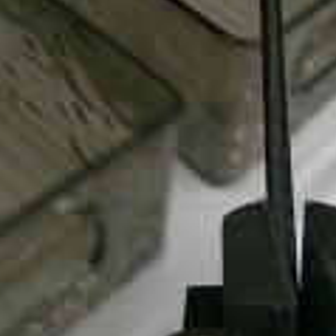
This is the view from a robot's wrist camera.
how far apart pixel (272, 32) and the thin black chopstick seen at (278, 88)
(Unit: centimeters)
About 1.7 cm.
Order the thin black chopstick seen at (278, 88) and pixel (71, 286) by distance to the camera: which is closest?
The thin black chopstick seen at (278, 88) is closest.
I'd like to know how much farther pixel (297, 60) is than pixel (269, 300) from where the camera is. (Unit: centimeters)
13.9 cm farther.
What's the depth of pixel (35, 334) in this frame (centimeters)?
19.3 cm, roughly.
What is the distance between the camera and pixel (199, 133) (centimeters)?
Estimated at 23.4 cm.
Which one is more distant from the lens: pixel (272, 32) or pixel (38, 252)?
It would be pixel (38, 252).
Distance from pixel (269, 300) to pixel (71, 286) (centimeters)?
It's about 12.3 cm.
